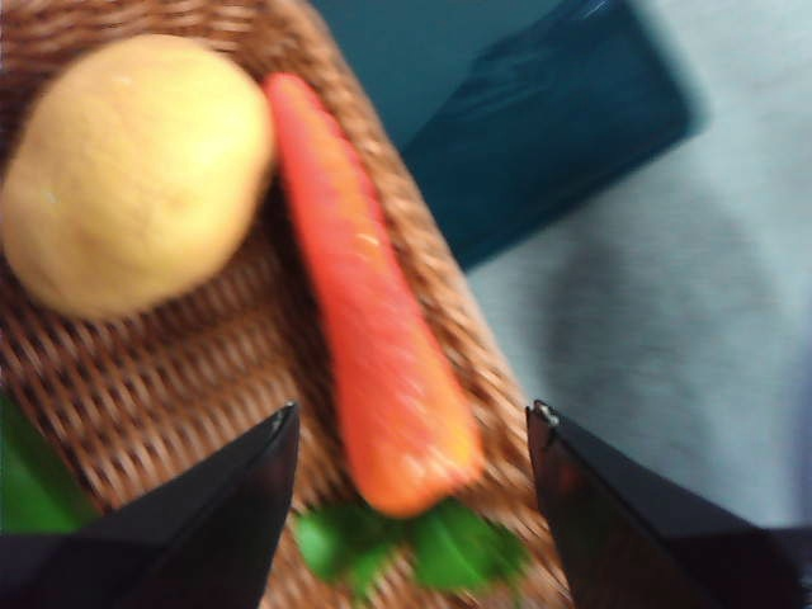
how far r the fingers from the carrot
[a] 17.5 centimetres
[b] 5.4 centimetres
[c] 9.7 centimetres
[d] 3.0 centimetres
b
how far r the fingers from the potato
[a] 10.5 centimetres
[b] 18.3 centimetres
a
